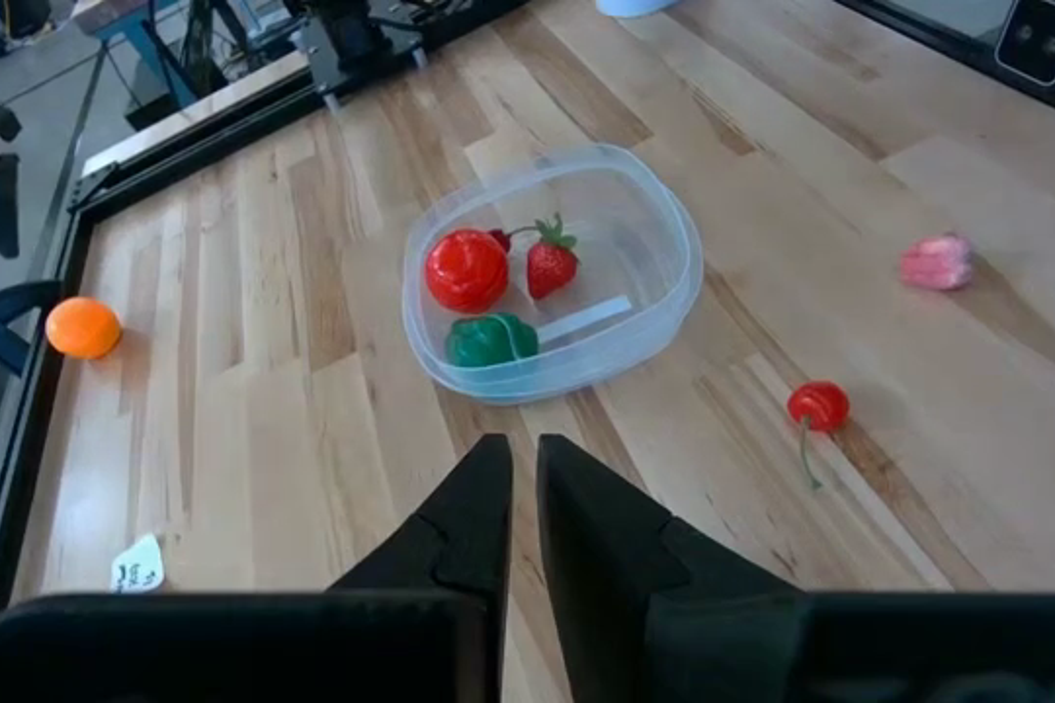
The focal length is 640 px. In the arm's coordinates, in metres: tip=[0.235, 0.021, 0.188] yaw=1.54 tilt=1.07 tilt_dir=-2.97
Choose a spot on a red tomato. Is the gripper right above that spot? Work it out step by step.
Red tomato: at (467, 264)
Going straight down, the gripper lands at: (673, 700)
Error right in the image: about -0.075 m
Error up in the image: about 0.242 m
Image right, in the arm's axes = (cos(yaw), sin(yaw)) = (cos(1.54), sin(1.54)) = (0.031, 1.000)
Image up, in the arm's axes = (-sin(yaw), cos(yaw)) = (-1.000, 0.031)
Move = error right * image right + error up * image up = -0.075 * (0.031, 1.000) + 0.242 * (-1.000, 0.031) = (-0.244, -0.067) m
New position = tip + move = (0.235, 0.021) + (-0.244, -0.067) = (-0.009, -0.046) m
Distance to move = sqrt((-0.244)^2 + (-0.067)^2) = 0.253 m
Lined up (within 0.02 m)? 0.253 >= 0.02, so no
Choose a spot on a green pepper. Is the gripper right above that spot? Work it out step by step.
Green pepper: at (491, 340)
Going straight down, the gripper lands at: (673, 700)
Error right in the image: about -0.063 m
Error up in the image: about 0.179 m
Image right, in the arm's axes = (cos(yaw), sin(yaw)) = (cos(1.54), sin(1.54)) = (0.031, 1.000)
Image up, in the arm's axes = (-sin(yaw), cos(yaw)) = (-1.000, 0.031)
Move = error right * image right + error up * image up = -0.063 * (0.031, 1.000) + 0.179 * (-1.000, 0.031) = (-0.181, -0.057) m
New position = tip + move = (0.235, 0.021) + (-0.181, -0.057) = (0.054, -0.036) m
Distance to move = sqrt((-0.181)^2 + (-0.057)^2) = 0.190 m
Lined up (within 0.02 m)? 0.190 >= 0.02, so no
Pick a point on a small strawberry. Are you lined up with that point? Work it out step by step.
Small strawberry: at (551, 256)
Going straight down, the gripper lands at: (673, 700)
Error right in the image: about -0.025 m
Error up in the image: about 0.244 m
Image right, in the arm's axes = (cos(yaw), sin(yaw)) = (cos(1.54), sin(1.54)) = (0.031, 1.000)
Image up, in the arm's axes = (-sin(yaw), cos(yaw)) = (-1.000, 0.031)
Move = error right * image right + error up * image up = -0.025 * (0.031, 1.000) + 0.244 * (-1.000, 0.031) = (-0.245, -0.017) m
New position = tip + move = (0.235, 0.021) + (-0.245, -0.017) = (-0.010, 0.004) m
Distance to move = sqrt((-0.245)^2 + (-0.017)^2) = 0.246 m
Lined up (within 0.02 m)? 0.246 >= 0.02, so no
